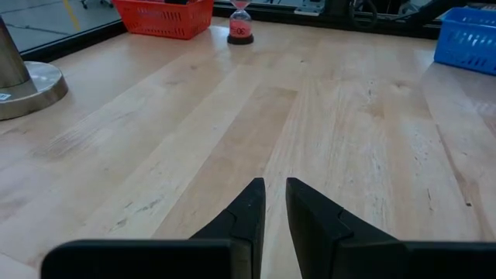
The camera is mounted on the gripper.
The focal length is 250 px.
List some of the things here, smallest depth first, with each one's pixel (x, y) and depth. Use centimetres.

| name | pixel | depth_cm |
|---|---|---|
| silver metal lamp base | [47, 85] | 26.0 |
| blue plastic basket | [466, 39] | 32.6 |
| red sand hourglass | [240, 33] | 40.9 |
| red plastic basket | [183, 22] | 41.1 |

